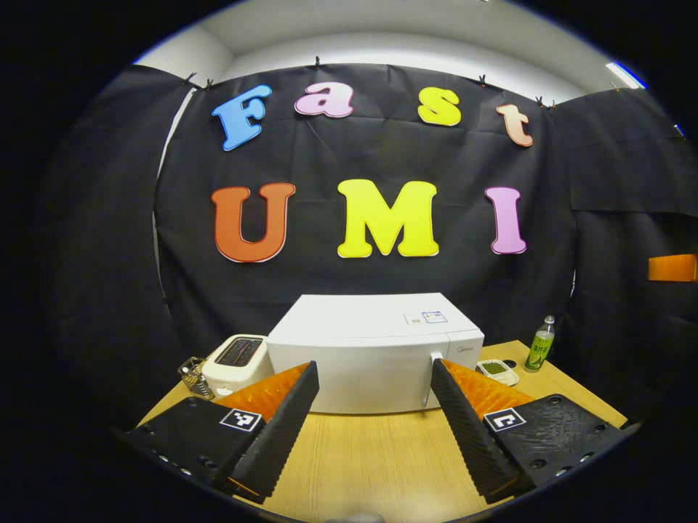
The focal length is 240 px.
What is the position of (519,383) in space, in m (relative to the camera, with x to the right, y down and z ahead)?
(0.423, 0.362, 0.396)

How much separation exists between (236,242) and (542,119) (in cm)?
143.2

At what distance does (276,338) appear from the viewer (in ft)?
1.198

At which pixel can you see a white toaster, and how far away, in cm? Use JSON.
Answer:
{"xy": [236, 362], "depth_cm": 40.0}

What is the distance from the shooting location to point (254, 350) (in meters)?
0.454

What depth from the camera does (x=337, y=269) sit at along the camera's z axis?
2.421 ft

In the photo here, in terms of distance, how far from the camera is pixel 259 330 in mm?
740

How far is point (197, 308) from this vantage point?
2.388ft

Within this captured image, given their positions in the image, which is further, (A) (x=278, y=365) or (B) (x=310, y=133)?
(B) (x=310, y=133)

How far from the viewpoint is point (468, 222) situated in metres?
0.705

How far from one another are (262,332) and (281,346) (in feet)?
1.449

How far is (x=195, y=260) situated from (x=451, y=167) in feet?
3.194

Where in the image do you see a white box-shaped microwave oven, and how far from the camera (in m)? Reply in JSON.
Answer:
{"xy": [375, 354], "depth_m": 0.350}

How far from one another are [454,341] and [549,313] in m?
0.746

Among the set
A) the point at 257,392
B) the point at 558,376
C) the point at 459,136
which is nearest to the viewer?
the point at 257,392

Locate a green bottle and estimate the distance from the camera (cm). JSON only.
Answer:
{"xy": [539, 345], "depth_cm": 40.6}

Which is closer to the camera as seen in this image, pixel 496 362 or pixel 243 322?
pixel 496 362

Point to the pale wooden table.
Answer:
[384, 458]

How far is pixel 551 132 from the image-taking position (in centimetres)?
58.7

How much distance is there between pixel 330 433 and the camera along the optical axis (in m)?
0.353

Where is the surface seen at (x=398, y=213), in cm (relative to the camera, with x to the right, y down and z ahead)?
(15.5, -17.6, 72.3)
